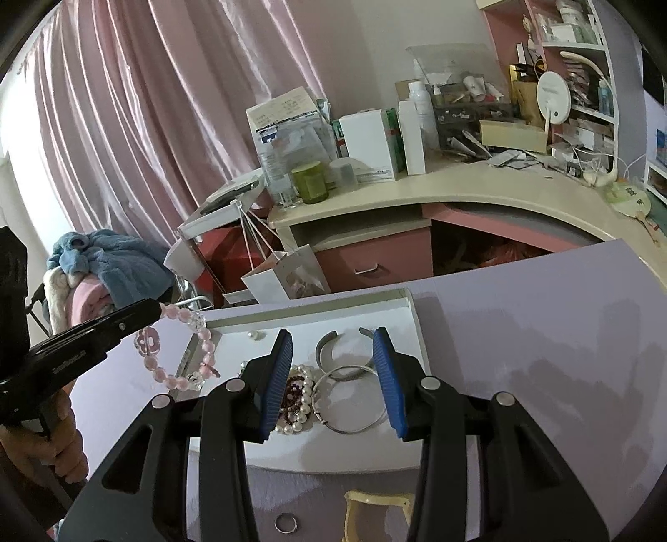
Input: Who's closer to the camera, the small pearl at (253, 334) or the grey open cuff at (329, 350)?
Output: the grey open cuff
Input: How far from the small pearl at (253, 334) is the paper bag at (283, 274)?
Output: 11.9 inches
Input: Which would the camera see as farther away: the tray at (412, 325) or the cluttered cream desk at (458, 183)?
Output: the cluttered cream desk
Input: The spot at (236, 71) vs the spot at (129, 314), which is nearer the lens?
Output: the spot at (129, 314)
